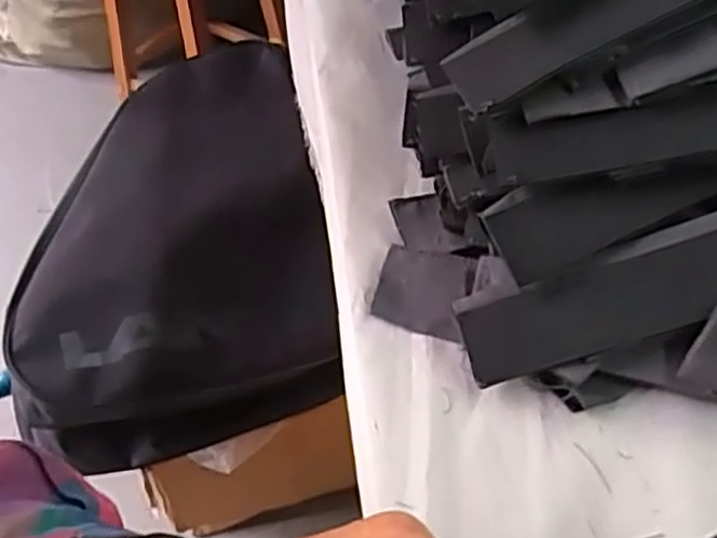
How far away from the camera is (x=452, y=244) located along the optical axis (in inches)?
17.08

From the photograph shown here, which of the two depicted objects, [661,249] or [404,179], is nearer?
[661,249]

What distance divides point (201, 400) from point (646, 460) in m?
0.495

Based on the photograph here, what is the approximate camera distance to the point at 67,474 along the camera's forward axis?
1.033 ft

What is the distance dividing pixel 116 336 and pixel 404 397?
1.559ft

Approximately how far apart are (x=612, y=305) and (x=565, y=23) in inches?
5.51

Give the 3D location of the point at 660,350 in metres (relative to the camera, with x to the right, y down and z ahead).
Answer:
(0.139, 0.037, 0.383)

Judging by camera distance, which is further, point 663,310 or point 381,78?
point 381,78

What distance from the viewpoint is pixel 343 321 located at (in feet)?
1.399

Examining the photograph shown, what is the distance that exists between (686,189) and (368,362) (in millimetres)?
176

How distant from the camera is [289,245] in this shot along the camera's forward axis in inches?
34.29

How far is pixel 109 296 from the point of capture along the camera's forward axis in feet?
2.669

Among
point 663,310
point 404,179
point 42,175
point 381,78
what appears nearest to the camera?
point 663,310

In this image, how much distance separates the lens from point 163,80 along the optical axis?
3.141 ft

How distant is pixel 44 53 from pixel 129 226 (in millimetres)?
1072

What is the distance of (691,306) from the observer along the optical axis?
0.374 metres

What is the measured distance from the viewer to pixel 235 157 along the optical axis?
0.913 metres

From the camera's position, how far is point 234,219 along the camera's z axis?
87.8 centimetres

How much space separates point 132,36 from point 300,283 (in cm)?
96.9

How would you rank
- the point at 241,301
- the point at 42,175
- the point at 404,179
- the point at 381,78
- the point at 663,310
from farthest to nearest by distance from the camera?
the point at 42,175 > the point at 241,301 > the point at 381,78 > the point at 404,179 > the point at 663,310

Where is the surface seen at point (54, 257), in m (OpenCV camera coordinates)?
(-0.322, -0.012, 0.822)

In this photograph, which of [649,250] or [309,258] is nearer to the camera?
[649,250]

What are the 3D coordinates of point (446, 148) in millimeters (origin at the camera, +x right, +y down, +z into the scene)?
(49, -68, 448)
